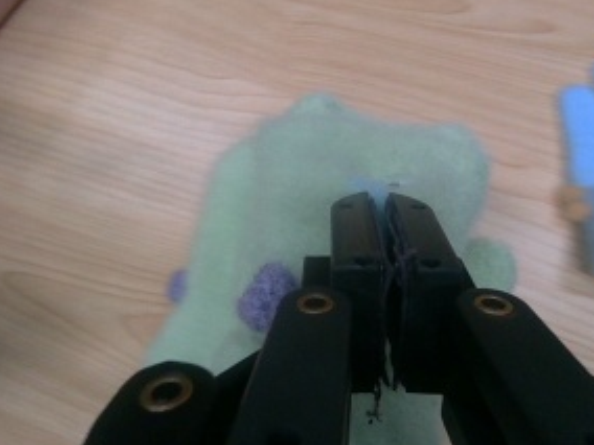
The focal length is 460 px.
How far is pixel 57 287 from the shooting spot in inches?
8.09

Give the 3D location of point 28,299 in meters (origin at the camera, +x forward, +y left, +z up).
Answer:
(0.204, 0.115, -0.033)

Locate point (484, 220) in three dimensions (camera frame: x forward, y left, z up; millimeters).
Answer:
(204, -87, 1)

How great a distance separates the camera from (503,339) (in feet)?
0.201

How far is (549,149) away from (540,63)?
0.177 ft

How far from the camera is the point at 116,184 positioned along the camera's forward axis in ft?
0.727

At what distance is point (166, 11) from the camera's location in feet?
0.854

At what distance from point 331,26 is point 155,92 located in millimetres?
102

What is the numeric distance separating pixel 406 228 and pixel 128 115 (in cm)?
18.9

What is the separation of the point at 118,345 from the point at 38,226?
0.228 feet

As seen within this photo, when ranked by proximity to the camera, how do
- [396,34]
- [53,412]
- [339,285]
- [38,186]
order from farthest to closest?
[396,34] → [38,186] → [53,412] → [339,285]

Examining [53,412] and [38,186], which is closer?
[53,412]

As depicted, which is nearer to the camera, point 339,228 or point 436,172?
point 339,228

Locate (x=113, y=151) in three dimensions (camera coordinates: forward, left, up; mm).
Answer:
(228, 89, 35)

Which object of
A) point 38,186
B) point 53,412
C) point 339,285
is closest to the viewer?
point 339,285

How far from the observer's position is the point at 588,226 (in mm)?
191

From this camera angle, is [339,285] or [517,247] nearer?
[339,285]

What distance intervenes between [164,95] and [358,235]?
0.184 meters

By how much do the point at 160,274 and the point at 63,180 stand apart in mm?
70

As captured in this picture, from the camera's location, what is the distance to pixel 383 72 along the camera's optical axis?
23.7 centimetres

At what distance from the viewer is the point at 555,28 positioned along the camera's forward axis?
24.2cm

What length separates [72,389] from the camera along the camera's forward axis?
0.190 metres

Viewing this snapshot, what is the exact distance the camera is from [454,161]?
212 millimetres
